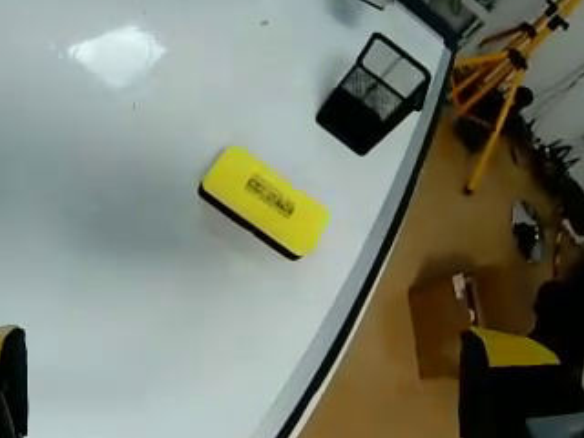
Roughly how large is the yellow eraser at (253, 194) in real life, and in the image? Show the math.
True size ≈ 10.7 cm
Edges: (214, 166), (318, 240)
Size in pixels = √((318 − 214)² + (240 − 166)²) = 128 px
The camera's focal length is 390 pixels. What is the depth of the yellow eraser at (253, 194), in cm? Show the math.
Depth = focal length × true size / size in pixels = 390 × 10.7 / 128 = 32.6 cm
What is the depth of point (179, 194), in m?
0.325
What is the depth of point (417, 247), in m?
1.380
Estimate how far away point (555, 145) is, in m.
2.100
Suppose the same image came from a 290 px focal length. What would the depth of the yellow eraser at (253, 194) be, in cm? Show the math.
Depth = focal length × true size / size in pixels = 290 × 10.7 / 128 = 24.2 cm
